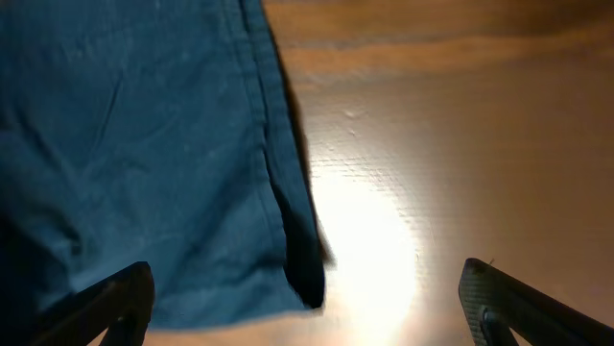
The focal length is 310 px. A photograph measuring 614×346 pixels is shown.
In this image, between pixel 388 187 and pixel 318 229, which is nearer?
pixel 388 187

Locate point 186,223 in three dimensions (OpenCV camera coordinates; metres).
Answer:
(-0.094, 0.041, 0.248)

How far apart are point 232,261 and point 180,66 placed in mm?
148

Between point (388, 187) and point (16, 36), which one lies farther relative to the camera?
point (16, 36)

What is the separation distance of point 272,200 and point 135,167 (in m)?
0.116

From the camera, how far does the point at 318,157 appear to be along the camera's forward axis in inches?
8.06

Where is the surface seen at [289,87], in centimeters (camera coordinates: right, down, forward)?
(-0.9, -5.2, 19.2)

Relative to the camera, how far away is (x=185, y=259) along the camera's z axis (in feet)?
0.847

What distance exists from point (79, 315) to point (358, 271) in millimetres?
191

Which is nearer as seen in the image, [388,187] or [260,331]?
[388,187]

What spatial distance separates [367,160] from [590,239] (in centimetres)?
13.2

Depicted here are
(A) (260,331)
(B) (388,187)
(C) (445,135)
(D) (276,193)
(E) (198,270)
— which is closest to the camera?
(C) (445,135)

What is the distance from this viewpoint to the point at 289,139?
0.672 ft

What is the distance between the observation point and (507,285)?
0.075m

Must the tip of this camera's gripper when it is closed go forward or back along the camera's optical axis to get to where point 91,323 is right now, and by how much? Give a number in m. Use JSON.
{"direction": "back", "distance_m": 0.024}

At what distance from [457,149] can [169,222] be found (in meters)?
0.218

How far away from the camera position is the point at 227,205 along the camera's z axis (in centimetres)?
23.3

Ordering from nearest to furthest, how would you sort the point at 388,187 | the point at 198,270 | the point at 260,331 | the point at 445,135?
the point at 445,135 → the point at 388,187 → the point at 198,270 → the point at 260,331

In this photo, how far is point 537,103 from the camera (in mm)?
157

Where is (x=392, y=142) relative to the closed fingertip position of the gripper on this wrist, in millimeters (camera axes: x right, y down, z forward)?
(53, -52, 92)

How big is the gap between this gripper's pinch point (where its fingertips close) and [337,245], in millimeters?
136

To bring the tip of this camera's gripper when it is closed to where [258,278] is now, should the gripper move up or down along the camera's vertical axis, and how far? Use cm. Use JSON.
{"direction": "down", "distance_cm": 4.8}

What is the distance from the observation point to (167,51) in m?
0.205

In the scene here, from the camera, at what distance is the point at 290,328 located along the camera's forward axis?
0.906ft

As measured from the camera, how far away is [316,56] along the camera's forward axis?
0.592 feet

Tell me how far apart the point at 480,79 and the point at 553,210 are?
0.284 feet

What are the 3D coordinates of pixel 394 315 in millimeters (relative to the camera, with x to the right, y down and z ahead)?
(69, 110, 237)
